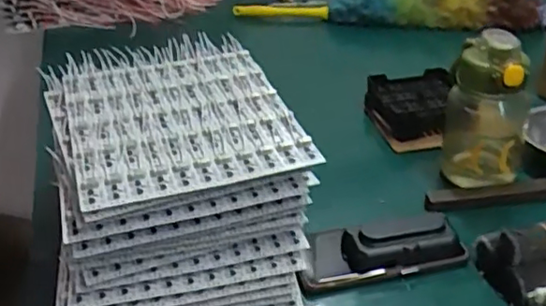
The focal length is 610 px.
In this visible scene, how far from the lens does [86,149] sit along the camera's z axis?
1.753 ft

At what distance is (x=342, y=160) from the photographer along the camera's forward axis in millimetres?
1478

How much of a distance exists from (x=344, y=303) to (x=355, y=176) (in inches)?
37.20

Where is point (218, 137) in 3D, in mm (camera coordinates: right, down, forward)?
(-49, -14, 552)

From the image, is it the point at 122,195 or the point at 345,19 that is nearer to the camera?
the point at 122,195

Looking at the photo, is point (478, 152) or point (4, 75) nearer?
point (478, 152)

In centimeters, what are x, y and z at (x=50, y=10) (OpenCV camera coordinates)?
(-42.2, -27.0, 117.4)

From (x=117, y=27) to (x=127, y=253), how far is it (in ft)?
2.502

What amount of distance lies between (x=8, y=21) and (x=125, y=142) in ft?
2.576

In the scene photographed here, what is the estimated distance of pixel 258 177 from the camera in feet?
1.679

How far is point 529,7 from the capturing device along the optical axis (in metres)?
1.012

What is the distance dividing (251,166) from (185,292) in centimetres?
12.0

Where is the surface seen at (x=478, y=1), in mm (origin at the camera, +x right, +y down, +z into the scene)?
(361, -267, 1061)

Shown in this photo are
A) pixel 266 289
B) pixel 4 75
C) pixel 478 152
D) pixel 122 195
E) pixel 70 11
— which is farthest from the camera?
pixel 4 75

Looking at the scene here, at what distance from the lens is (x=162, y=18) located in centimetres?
119.9

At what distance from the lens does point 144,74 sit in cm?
64.4

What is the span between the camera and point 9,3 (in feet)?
3.859

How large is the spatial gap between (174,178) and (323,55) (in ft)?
2.482

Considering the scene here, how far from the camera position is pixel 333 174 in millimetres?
1495

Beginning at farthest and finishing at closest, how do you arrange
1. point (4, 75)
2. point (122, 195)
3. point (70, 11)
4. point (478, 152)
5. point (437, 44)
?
point (4, 75), point (70, 11), point (437, 44), point (478, 152), point (122, 195)

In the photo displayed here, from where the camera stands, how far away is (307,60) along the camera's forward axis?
1.226 meters

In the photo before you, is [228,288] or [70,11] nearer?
[228,288]

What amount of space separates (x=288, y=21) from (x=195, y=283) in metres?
0.748
